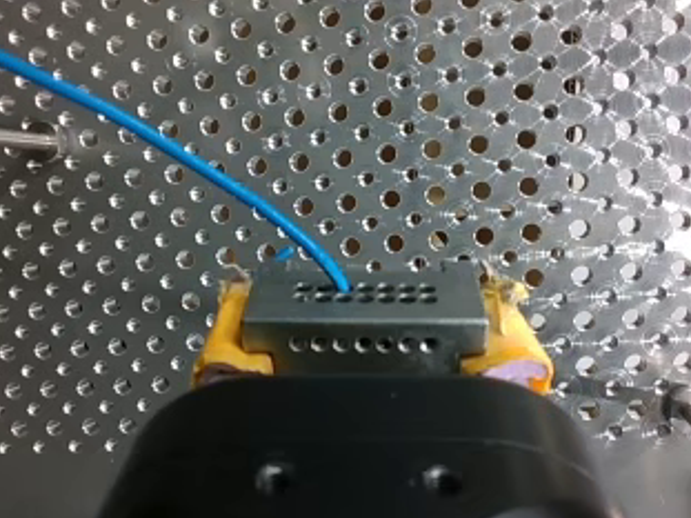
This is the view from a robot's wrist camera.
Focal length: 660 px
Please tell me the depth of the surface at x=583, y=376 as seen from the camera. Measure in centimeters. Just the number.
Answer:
29.0
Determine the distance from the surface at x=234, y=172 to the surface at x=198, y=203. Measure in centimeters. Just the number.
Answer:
2.3
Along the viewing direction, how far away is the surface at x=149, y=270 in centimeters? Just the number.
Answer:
32.2
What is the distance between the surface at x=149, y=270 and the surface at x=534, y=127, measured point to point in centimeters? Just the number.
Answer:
18.9
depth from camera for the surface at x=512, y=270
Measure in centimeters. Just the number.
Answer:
29.0
